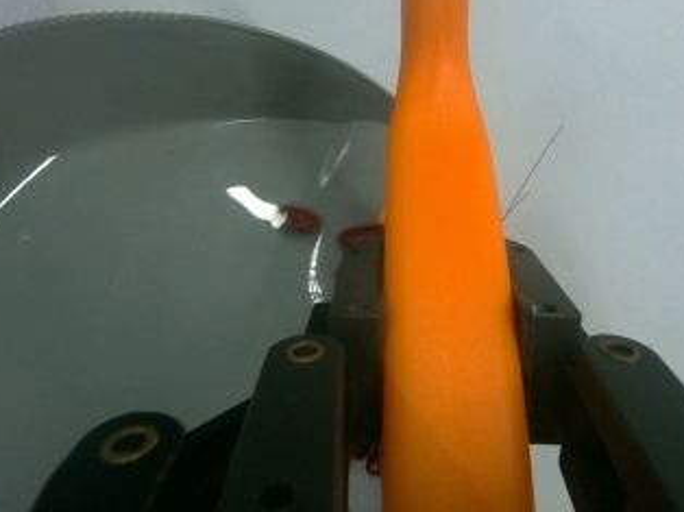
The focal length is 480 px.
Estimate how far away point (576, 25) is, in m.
0.223
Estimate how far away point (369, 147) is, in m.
0.183
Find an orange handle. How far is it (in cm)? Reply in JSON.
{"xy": [454, 412], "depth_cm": 7.2}
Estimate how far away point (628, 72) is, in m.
0.210
